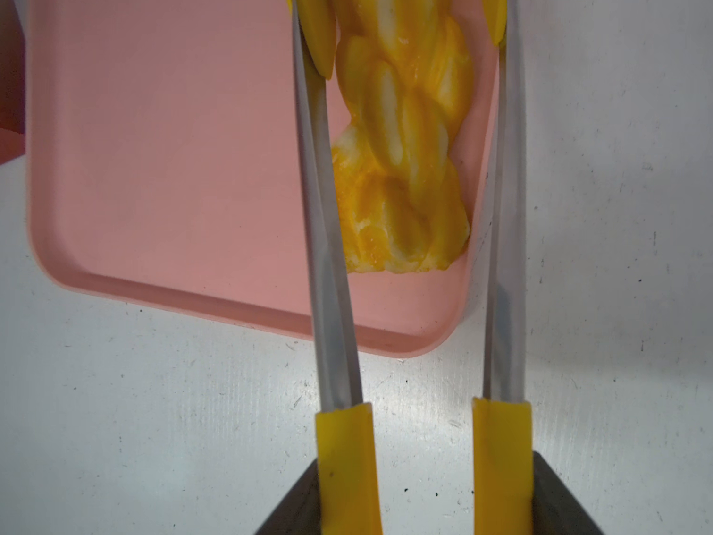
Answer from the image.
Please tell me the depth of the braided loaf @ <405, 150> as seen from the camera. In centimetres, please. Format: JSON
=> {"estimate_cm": 13.3}
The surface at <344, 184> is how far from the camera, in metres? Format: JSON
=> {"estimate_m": 0.143}
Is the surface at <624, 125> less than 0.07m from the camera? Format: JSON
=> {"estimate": false}
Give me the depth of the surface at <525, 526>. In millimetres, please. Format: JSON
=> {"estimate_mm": 65}
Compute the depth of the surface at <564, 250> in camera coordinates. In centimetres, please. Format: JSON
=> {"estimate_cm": 14.3}
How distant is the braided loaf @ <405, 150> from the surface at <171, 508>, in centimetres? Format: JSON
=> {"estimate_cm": 24.8}
